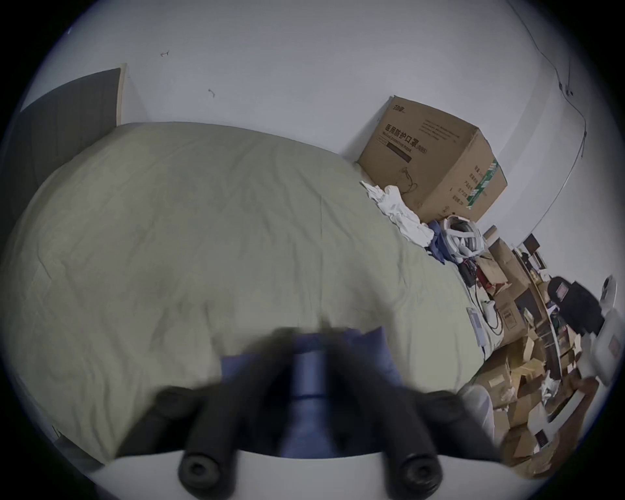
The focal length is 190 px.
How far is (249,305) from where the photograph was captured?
0.244 m

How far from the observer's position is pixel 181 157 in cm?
42.1

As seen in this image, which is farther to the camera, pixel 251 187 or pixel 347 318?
pixel 251 187

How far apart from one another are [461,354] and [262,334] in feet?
1.630

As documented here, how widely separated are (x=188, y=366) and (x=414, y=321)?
0.416 metres

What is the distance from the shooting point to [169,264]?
0.747 ft

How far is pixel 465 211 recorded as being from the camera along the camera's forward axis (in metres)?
0.683

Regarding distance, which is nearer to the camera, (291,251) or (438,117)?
(291,251)

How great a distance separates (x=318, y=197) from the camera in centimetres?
52.6

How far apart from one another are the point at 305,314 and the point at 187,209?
0.301m

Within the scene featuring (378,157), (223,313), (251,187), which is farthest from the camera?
(378,157)

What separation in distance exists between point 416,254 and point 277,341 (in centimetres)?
51.5

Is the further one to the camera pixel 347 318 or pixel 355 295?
pixel 355 295

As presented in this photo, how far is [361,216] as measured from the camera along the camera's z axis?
0.547 m

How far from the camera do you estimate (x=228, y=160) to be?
490 mm

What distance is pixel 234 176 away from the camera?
44.1cm

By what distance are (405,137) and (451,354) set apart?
0.888 m

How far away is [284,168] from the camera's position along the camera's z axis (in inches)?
22.79

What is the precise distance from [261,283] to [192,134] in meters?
0.719

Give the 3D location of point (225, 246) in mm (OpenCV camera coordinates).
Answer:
(-148, -7, 293)

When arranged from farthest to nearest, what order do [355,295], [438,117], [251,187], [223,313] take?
[438,117]
[251,187]
[355,295]
[223,313]

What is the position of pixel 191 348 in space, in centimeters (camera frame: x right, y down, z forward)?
(-14.7, 11.9, 17.3)

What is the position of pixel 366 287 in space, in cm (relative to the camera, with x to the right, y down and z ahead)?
(10.7, 7.3, 35.6)
